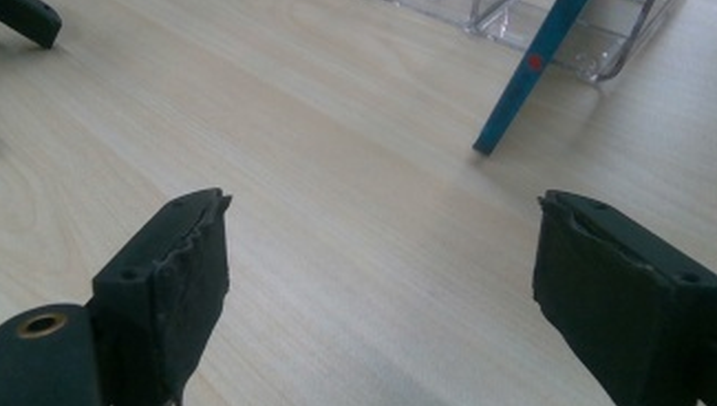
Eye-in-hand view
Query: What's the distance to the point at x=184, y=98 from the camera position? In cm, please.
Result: The depth is 24.1 cm.
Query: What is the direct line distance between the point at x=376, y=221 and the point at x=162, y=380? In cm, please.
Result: ~12.9 cm
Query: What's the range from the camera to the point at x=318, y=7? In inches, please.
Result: 11.7 in or so.
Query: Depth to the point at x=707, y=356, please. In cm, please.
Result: Approximately 6.8 cm.
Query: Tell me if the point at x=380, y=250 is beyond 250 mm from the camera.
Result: no
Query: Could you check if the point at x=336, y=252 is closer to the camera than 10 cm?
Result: no
